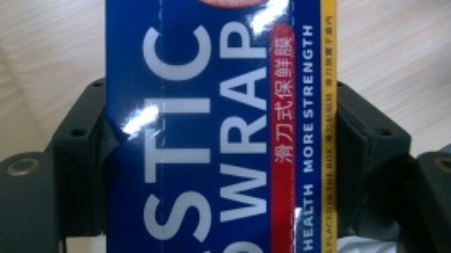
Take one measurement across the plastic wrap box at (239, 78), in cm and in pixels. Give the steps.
Real size ≈ 5.2 cm
Endpoints: (107, 78), (335, 78)
Size in pixels = 335 - 107 = 228 px
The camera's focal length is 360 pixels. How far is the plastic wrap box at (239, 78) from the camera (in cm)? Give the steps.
Depth = focal length · real size / size in pixels = 360 · 5.2 / 228 = 8.2 cm
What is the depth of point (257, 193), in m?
0.080
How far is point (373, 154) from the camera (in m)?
0.071
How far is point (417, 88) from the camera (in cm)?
37.8
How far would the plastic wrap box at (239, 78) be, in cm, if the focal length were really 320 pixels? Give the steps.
Depth = focal length · real size / size in pixels = 320 · 5.2 / 228 = 7.3 cm
